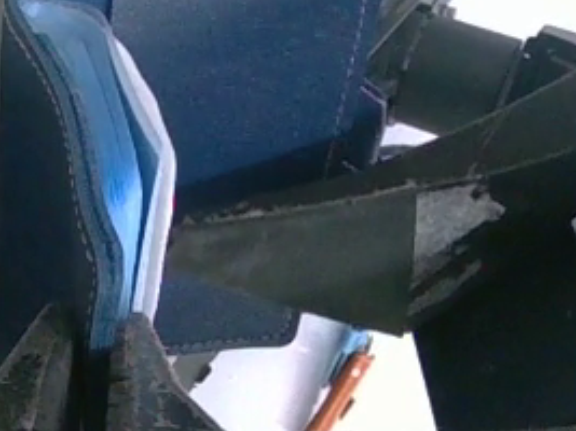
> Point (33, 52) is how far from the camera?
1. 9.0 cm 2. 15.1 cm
2
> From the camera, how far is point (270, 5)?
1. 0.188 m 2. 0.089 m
1
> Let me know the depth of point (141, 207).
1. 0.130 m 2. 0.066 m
1
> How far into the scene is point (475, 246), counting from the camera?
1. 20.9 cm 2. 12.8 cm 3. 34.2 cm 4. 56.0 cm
1
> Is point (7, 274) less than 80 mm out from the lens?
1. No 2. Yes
1
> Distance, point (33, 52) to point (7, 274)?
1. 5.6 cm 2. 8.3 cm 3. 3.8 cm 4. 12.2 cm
1
